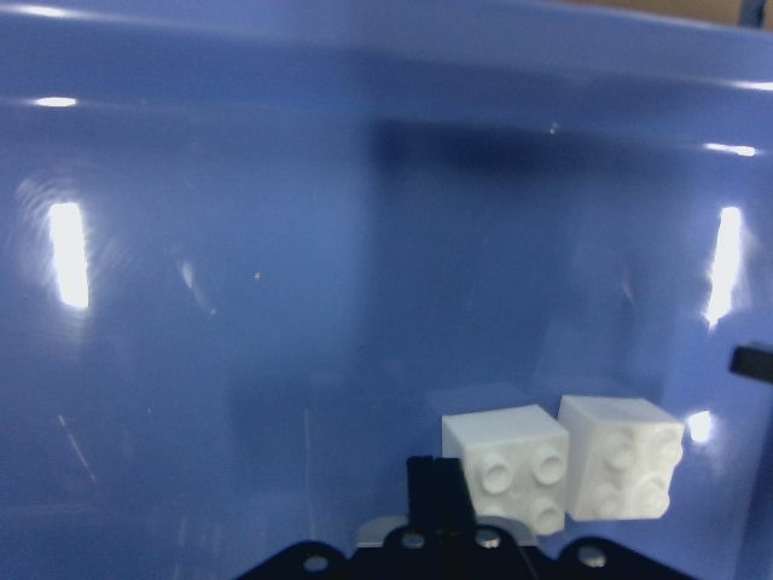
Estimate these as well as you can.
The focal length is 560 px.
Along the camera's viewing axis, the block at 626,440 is 17 centimetres out.
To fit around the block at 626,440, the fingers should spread 3 centimetres.
